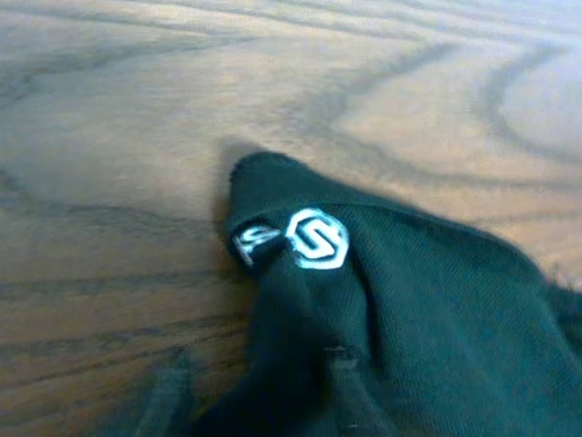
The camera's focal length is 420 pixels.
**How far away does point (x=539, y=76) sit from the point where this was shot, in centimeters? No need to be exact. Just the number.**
22

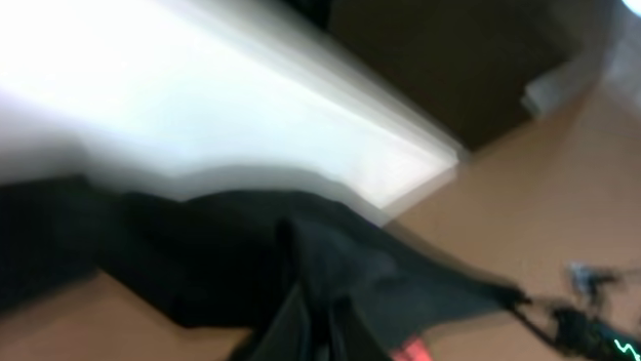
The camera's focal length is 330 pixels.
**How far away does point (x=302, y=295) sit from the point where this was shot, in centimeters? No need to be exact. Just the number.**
8

